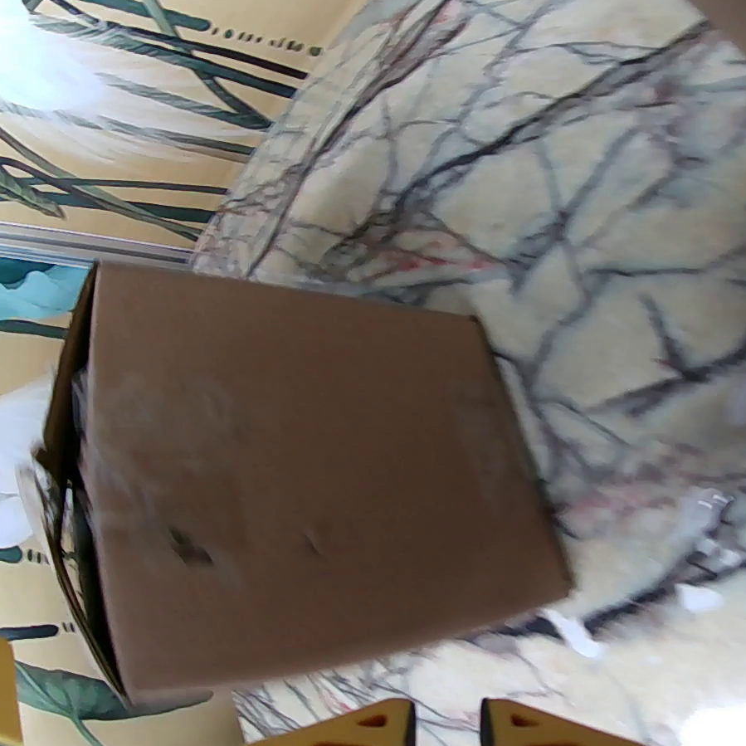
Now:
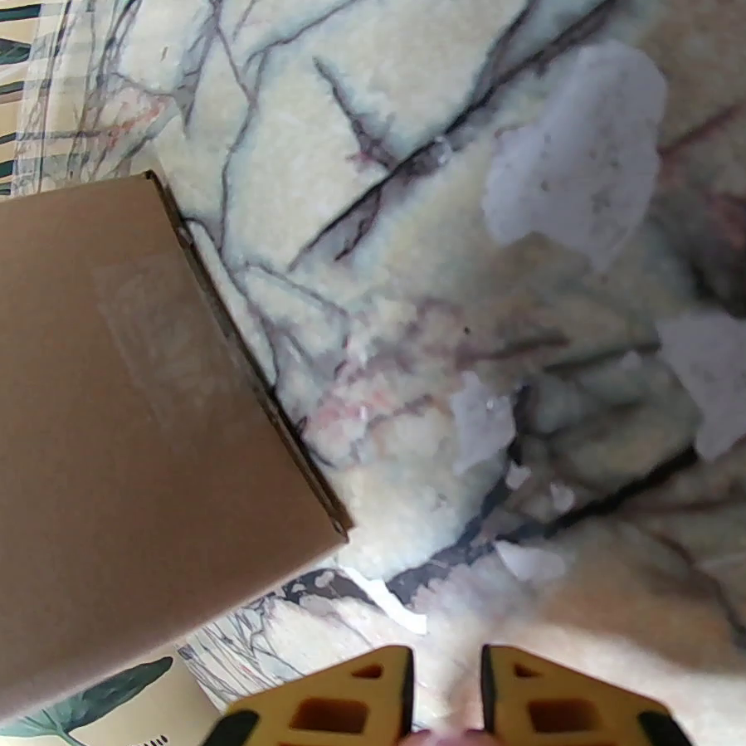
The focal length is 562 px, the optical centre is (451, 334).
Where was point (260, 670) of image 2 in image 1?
hidden
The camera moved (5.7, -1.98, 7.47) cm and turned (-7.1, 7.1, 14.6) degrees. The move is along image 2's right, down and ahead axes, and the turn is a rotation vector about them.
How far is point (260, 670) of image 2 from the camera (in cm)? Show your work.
In image 1: hidden, so can't triangulate
Depth by eye ≈ 25.7 cm
